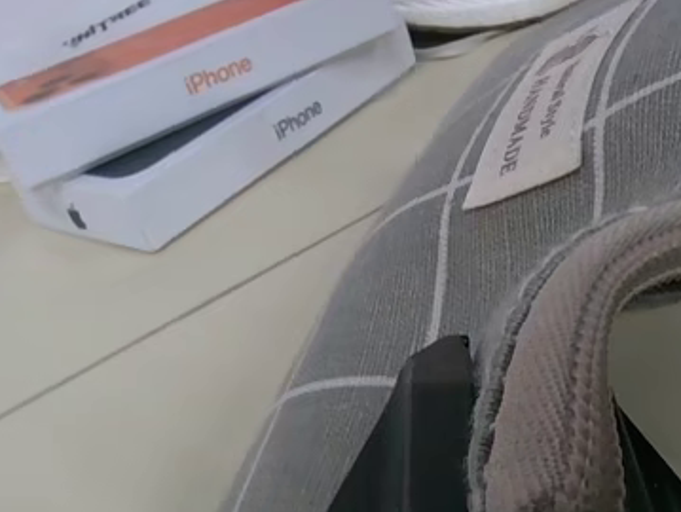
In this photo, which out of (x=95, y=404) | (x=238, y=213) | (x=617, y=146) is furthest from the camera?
(x=238, y=213)

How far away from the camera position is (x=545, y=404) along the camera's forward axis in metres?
0.062

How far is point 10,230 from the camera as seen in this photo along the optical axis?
354mm

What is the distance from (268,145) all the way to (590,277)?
0.264m

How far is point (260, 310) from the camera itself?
0.771ft

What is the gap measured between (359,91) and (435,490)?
12.07 inches

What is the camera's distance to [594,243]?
7.2cm

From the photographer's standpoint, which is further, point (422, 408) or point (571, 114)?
point (571, 114)

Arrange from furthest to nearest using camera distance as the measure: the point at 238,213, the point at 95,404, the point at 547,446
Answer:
1. the point at 238,213
2. the point at 95,404
3. the point at 547,446

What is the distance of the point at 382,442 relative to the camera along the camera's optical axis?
0.225 feet

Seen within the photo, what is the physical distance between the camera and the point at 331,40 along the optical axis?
1.099 feet

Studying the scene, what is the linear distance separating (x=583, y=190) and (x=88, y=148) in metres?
0.235

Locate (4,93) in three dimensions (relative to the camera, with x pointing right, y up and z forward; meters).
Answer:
(-0.142, 0.069, 0.338)

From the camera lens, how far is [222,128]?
1.016 ft

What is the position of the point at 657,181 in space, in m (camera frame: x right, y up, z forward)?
(0.042, 0.010, 0.098)

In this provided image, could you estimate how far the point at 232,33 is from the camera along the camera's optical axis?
0.320 m

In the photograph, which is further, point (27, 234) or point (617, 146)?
point (27, 234)

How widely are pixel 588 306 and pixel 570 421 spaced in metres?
0.012

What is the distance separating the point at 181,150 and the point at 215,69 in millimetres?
40

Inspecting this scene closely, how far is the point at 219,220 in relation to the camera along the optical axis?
0.985ft

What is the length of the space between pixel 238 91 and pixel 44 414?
0.518 ft

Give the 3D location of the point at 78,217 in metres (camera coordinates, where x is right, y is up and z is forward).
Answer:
(-0.104, 0.015, 0.314)

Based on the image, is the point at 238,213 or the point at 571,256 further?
the point at 238,213
